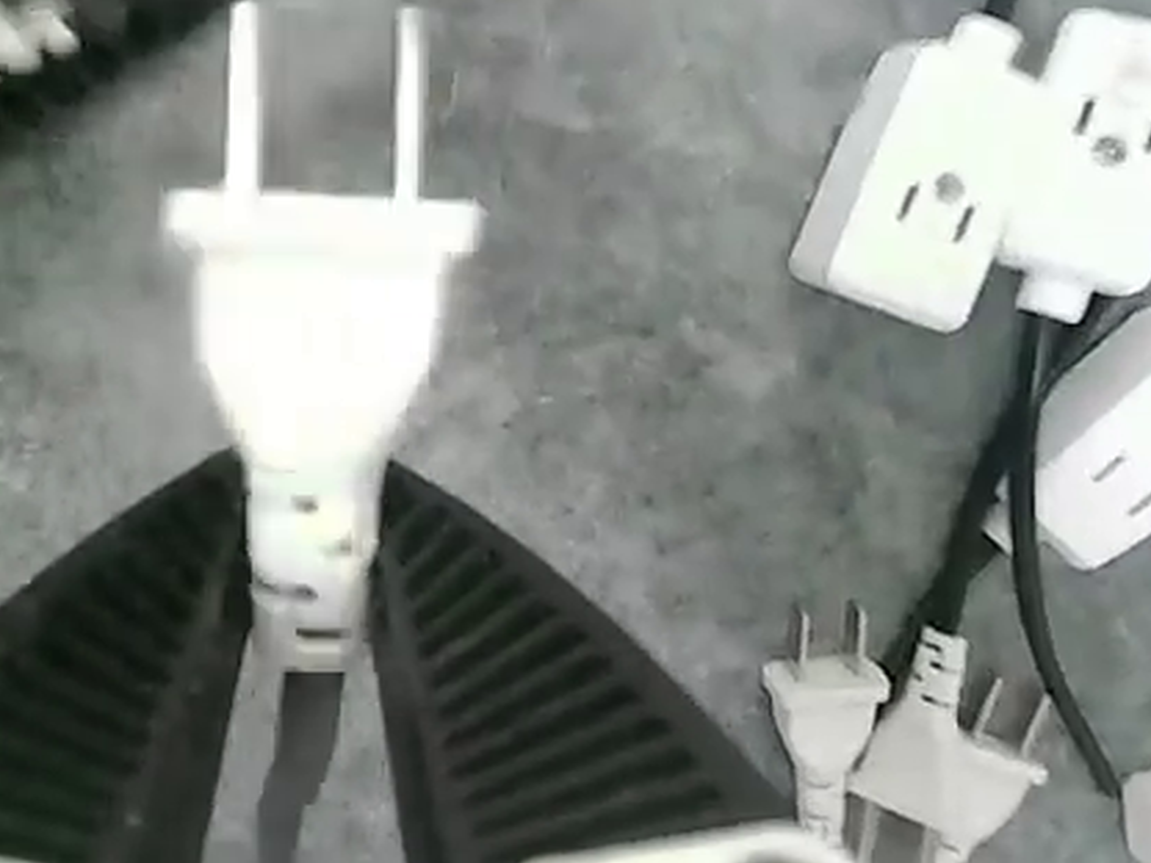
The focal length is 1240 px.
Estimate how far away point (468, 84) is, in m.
0.229
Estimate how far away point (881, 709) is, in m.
0.260
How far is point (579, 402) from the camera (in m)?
0.243
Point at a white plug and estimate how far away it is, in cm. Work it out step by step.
Location: (823, 695)
Opposite edges: (780, 736), (874, 713)
Size in pixels = sqrt((874 - 780)^2 + (736 - 713)^2) = 97 px
Physical size ≈ 1.9 cm
Distance from the camera = focal length * physical size / size in pixels = 1240 * 1.9 / 97 = 24.3 cm
